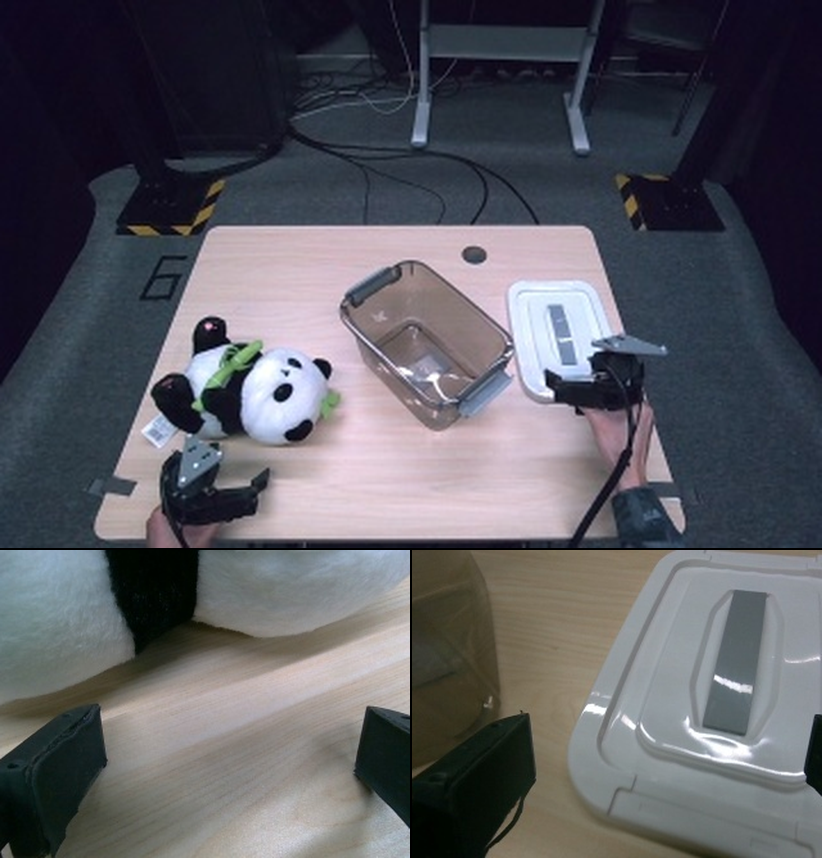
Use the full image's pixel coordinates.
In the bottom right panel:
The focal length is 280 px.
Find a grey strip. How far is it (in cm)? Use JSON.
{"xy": [736, 658], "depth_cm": 18.7}
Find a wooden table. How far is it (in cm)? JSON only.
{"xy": [566, 621], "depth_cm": 23.4}
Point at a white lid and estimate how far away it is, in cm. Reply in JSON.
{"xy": [731, 696], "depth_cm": 17.1}
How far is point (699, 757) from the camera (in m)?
0.154
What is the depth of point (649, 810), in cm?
13.8
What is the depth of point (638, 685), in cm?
18.7
